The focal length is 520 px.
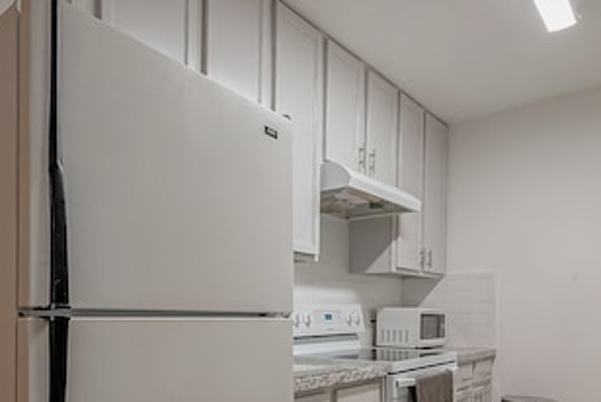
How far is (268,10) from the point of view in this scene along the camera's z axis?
2345mm

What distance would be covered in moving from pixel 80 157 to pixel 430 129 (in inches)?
124

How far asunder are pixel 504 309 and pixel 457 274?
1.28 feet

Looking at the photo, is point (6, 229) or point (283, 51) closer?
point (6, 229)

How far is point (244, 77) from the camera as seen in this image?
213cm

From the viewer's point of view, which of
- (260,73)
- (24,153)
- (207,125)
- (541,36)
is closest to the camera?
(24,153)

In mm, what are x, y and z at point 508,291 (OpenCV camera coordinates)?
(1354, 628, 3571)

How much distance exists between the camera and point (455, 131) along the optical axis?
405cm

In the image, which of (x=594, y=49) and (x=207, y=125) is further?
(x=594, y=49)

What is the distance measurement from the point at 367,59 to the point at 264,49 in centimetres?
91

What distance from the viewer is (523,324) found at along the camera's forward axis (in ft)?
11.4

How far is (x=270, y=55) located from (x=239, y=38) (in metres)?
0.21

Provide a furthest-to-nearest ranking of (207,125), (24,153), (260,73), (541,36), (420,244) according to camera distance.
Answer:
(420,244)
(541,36)
(260,73)
(207,125)
(24,153)

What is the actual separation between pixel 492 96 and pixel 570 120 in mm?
495

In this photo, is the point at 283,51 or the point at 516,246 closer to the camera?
the point at 283,51

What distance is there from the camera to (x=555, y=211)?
3.51 m

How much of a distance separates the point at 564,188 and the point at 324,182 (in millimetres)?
1791

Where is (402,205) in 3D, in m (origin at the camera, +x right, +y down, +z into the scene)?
(0.54, 0.05, 2.94)

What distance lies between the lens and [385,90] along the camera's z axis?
325 cm

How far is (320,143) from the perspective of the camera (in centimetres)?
258

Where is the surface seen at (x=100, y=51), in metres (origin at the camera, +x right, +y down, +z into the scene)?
(-0.38, -0.28, 0.99)

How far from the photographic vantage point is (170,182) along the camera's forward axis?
1.09 m

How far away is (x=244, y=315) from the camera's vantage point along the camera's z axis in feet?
4.16
